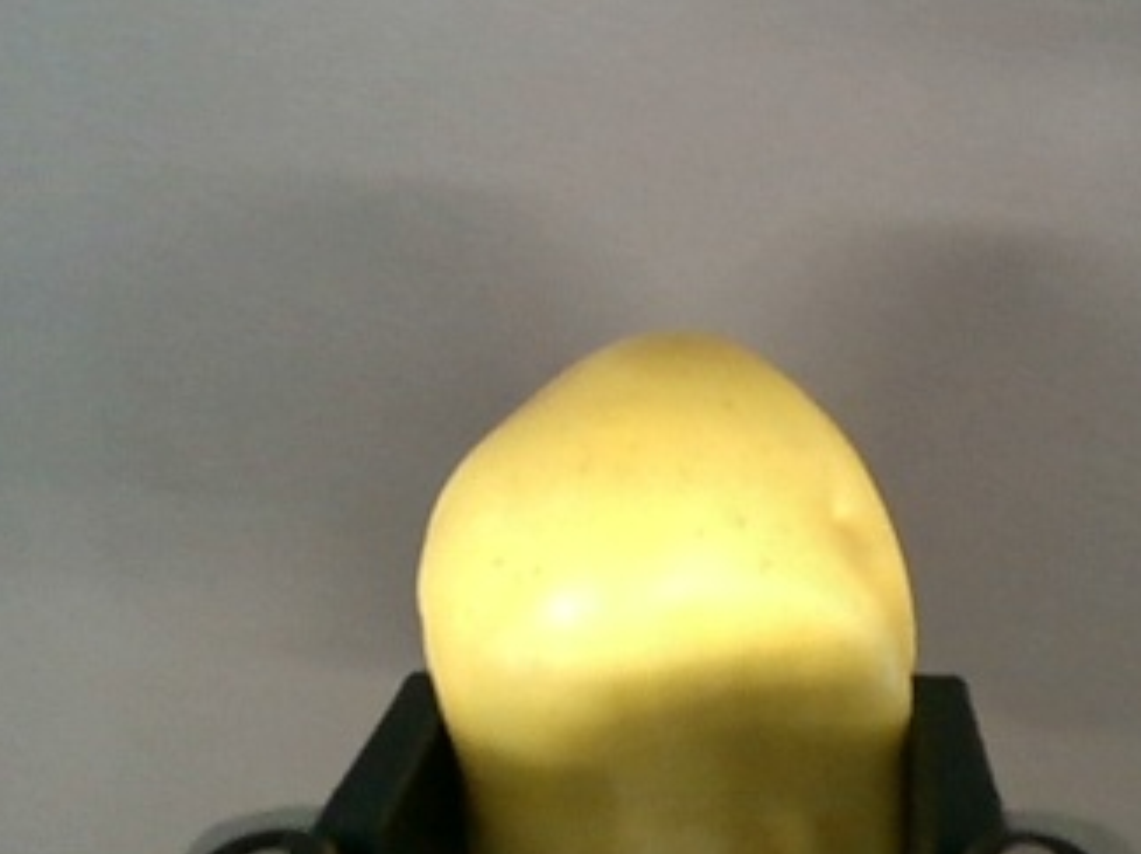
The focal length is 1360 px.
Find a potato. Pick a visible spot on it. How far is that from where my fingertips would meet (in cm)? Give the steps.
Where the fingertips would meet: at (685, 804), depth ≈ 16.4 cm
Potato: at (663, 575), depth ≈ 12.9 cm
Ahead = object depth - fingertip depth = 12.9 - 16.4 = -3.5 cm
Right of the fingertips ≈ 0.0 cm
Down from the fingertips ≈ -3.5 cm
Straight-line distance = √(ahead² + right² + down²) = √((-3.5)² + 0.0² + (-3.5)²) = 4.9 cm
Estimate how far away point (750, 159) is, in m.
0.218
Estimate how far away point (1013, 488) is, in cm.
23.3
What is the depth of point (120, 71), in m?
0.220
